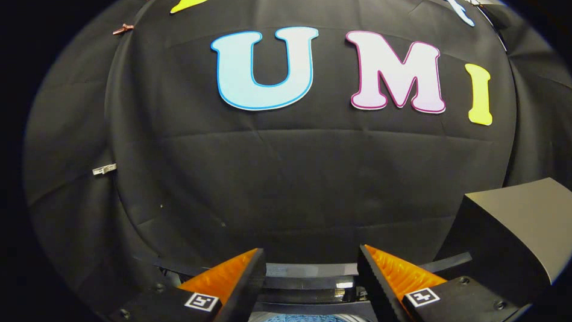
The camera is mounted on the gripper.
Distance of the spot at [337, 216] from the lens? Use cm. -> 64.2 centimetres
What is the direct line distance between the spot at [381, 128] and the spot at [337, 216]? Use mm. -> 374 millimetres
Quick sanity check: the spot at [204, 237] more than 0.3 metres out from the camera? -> yep
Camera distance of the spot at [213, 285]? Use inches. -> 3.4 inches
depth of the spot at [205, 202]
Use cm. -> 66.1 centimetres
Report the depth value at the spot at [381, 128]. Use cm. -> 56.1 centimetres
